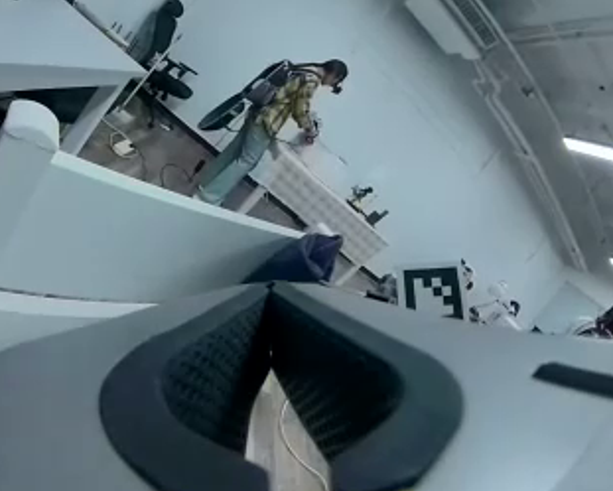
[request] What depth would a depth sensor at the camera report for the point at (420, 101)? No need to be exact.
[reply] 121 inches.
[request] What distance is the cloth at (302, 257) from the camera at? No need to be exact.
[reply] 11 inches.
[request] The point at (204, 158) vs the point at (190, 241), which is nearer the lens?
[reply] The point at (190, 241).
